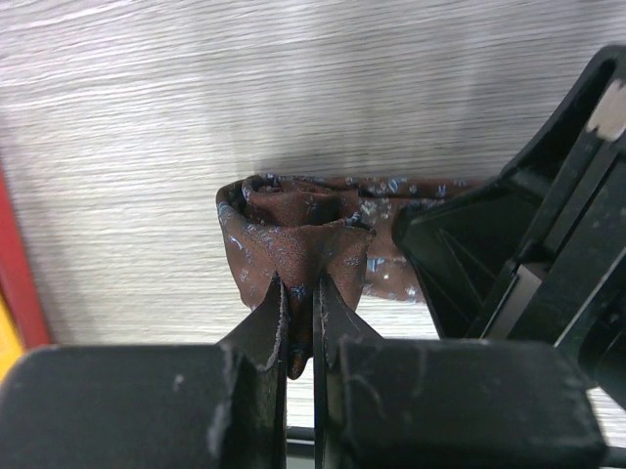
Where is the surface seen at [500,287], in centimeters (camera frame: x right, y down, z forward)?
(5.0, 1.4, 10.3)

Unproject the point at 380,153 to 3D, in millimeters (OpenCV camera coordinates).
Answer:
(33, -41, 189)

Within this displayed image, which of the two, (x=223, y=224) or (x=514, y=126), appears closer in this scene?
(x=223, y=224)

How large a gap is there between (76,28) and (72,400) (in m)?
0.22

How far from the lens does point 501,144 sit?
17.8cm

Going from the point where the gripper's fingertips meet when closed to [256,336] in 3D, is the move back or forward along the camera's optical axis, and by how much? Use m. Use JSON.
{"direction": "back", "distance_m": 0.064}

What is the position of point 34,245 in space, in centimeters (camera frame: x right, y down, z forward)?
(-18.0, 0.6, 24.5)

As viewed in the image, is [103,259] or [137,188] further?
[103,259]

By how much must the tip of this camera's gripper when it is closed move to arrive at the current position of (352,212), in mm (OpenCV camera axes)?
(20, -29, 19)

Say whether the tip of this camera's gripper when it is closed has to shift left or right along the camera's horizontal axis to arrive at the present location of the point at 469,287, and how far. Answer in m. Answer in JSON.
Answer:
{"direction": "right", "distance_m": 0.059}

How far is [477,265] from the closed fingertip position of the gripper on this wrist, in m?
0.06

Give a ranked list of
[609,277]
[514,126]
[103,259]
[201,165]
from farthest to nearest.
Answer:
[103,259] → [201,165] → [514,126] → [609,277]

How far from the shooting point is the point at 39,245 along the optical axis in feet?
0.80

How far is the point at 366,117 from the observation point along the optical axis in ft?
0.60

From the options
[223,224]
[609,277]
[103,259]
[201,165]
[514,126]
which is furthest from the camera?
[103,259]

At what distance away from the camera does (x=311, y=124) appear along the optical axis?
0.19 meters

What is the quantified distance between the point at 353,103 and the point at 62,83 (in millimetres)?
157

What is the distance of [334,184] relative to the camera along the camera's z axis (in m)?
0.19

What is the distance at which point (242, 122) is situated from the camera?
7.69 inches

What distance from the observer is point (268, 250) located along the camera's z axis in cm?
12.5

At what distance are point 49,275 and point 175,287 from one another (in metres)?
0.09

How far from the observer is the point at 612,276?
76mm

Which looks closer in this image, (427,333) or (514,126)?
(514,126)

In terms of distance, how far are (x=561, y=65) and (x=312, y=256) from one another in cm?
13.9

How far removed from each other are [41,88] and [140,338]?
0.16 m

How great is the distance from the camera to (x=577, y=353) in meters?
0.09

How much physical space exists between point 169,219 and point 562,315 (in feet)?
0.65
